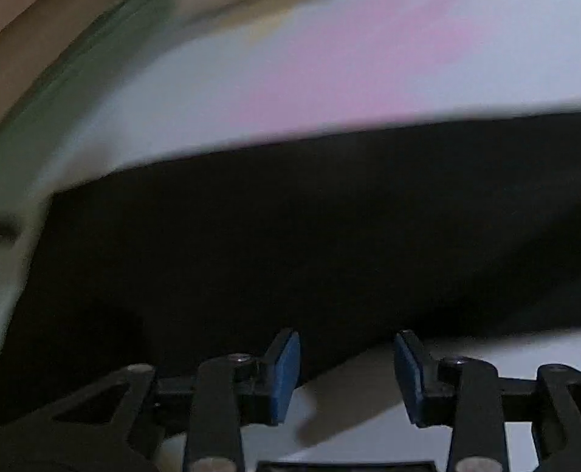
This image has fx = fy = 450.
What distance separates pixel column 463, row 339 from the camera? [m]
0.203 m

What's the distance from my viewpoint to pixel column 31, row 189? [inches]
23.8 in

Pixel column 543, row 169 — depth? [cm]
22.6 cm

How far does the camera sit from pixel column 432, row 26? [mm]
378 mm

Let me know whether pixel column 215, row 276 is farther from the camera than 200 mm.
yep

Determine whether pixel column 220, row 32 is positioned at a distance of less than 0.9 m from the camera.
yep

